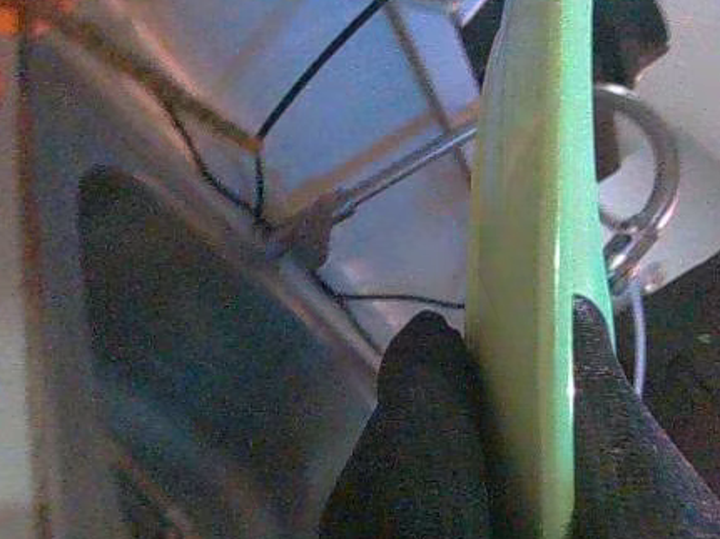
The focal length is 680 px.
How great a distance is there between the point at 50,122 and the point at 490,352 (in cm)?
34.2

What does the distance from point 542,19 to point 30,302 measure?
0.766 ft

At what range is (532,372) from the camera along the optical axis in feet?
0.216

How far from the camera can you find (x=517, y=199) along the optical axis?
0.074m

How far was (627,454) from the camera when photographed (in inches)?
2.41

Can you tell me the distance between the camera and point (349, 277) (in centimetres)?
76.7

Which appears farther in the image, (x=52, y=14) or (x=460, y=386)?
(x=52, y=14)

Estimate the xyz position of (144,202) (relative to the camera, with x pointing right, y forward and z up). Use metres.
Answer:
(-0.142, 0.471, 0.043)

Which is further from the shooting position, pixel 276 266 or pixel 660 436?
pixel 276 266

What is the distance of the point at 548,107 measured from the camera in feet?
0.235

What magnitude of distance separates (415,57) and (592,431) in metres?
0.534

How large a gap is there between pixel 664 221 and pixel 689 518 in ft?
1.474

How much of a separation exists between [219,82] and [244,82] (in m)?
0.019

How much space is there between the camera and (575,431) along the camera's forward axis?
65 mm

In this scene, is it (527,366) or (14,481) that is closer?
(527,366)

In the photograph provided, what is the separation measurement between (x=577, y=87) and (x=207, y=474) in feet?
2.150

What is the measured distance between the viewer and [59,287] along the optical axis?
282 mm

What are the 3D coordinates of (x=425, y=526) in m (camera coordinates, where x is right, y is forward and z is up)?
(0.006, 0.059, -0.023)

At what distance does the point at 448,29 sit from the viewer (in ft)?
1.777

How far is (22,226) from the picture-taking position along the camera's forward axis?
28.8 centimetres

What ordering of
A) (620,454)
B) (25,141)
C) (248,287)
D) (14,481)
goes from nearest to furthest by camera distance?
1. (620,454)
2. (14,481)
3. (25,141)
4. (248,287)

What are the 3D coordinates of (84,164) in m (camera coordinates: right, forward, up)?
(-0.145, 0.379, 0.055)

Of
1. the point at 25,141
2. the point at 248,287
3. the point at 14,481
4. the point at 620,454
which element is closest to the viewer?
the point at 620,454
